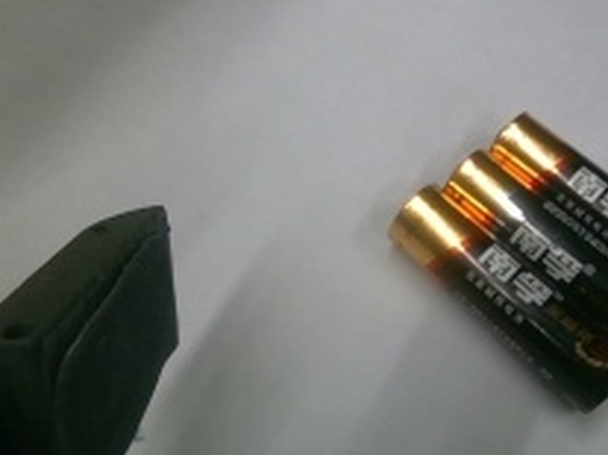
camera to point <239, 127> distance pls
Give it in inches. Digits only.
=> 5.8
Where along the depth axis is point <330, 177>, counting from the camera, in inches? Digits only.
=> 5.5
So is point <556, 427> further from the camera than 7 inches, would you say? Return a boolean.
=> False
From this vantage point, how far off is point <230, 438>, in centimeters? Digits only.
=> 11.4
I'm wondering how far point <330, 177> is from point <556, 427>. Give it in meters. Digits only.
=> 0.068
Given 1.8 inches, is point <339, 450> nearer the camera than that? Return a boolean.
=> False
